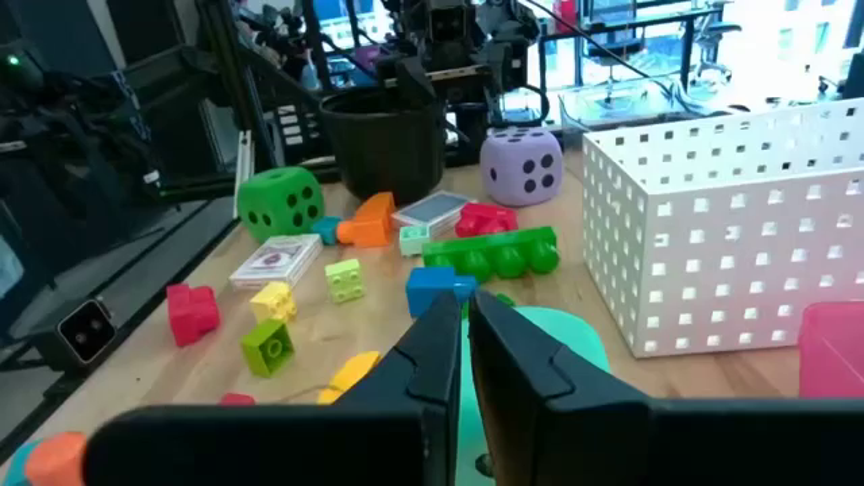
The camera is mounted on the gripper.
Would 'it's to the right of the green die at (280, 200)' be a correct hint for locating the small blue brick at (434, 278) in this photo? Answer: yes
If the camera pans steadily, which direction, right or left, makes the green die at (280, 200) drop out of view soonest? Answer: right
